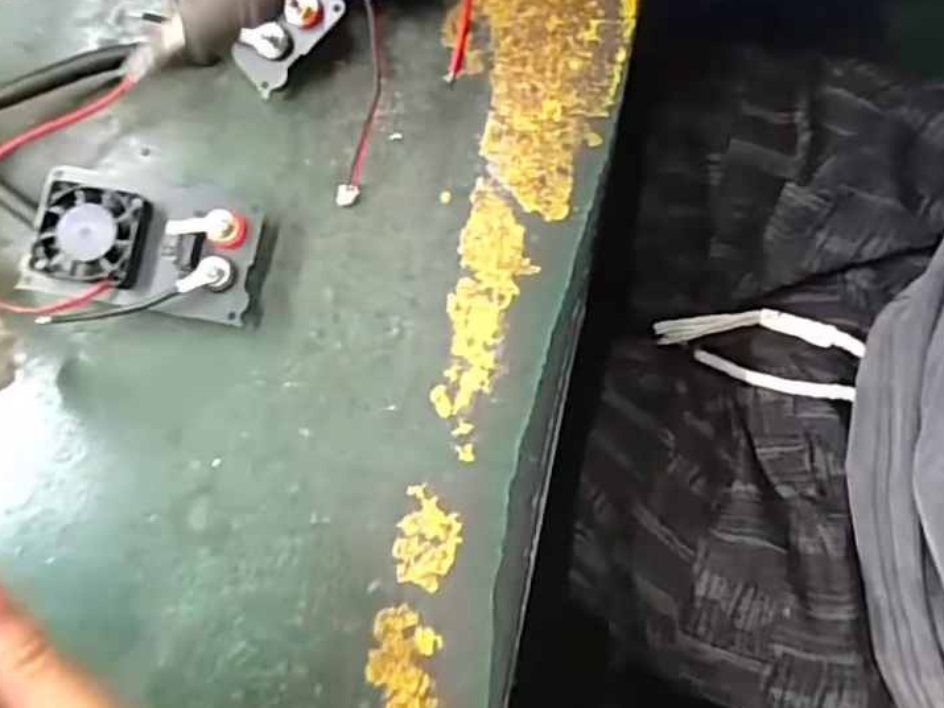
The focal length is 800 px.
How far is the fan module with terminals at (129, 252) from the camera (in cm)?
34.4
